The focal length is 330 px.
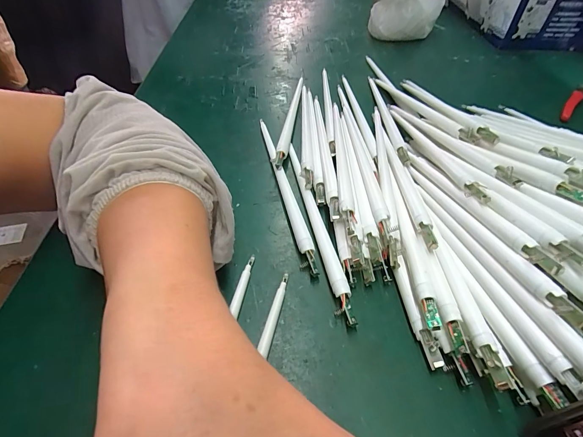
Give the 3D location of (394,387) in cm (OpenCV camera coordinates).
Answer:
(5.8, 9.7, 18.8)

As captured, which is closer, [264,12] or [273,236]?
[273,236]

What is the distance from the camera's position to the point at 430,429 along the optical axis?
0.174 meters

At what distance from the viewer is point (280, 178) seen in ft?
0.960

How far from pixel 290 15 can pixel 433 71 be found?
311 millimetres

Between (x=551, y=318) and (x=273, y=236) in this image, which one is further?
(x=273, y=236)

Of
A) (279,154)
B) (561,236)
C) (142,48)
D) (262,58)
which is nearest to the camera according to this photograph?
(561,236)

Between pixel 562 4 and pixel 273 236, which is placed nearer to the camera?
pixel 273 236

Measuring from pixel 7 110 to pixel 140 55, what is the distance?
0.998 metres

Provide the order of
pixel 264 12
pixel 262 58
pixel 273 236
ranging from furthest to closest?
pixel 264 12 → pixel 262 58 → pixel 273 236

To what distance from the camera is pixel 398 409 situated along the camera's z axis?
0.592 feet

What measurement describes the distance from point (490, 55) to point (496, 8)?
0.090m

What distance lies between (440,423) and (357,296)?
8.2 centimetres

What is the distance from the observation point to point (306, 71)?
466 mm

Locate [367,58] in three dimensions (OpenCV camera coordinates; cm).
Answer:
(11.5, -24.0, 49.7)

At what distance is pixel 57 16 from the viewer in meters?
0.921

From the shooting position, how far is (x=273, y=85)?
43.7 cm

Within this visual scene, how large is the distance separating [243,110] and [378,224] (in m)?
0.230

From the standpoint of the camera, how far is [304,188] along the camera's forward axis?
0.284 metres

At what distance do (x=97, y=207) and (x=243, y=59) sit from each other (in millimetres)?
393

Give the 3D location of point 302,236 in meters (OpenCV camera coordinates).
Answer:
(0.008, 0.014, 0.245)

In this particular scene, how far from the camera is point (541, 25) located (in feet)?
1.726

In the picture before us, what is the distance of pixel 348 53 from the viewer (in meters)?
0.524
